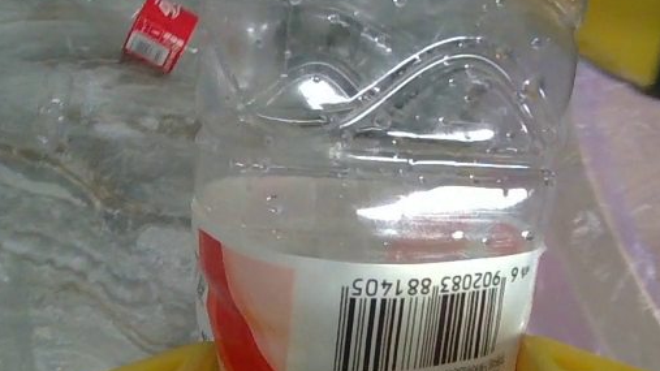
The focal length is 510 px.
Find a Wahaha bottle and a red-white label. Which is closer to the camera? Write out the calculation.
Wahaha bottle: at (363, 357), depth ≈ 7.3 cm
Red-white label: at (163, 27), depth ≈ 44.2 cm
Compare the depths: 7.3 < 44.2
Closer: Wahaha bottle
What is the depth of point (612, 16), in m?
0.143
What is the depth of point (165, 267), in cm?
39.7
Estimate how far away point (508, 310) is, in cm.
8.2
